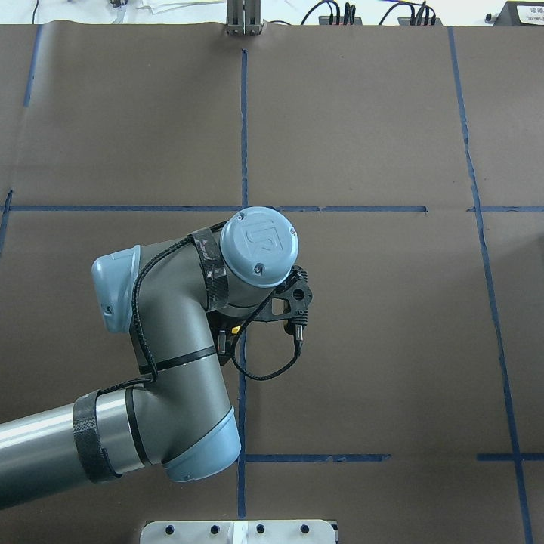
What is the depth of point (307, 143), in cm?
94.3
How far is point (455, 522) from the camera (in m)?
0.730
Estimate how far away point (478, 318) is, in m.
0.830
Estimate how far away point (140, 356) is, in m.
0.492
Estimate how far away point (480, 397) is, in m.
0.790
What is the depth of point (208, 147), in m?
0.941
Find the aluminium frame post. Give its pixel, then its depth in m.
(235, 13), 0.986 m
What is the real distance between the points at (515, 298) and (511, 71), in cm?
46.0
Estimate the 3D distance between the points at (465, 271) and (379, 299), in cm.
15.2
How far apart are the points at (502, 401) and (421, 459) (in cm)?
15.3
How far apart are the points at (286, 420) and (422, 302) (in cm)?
28.6
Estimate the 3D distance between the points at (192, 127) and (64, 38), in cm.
32.1
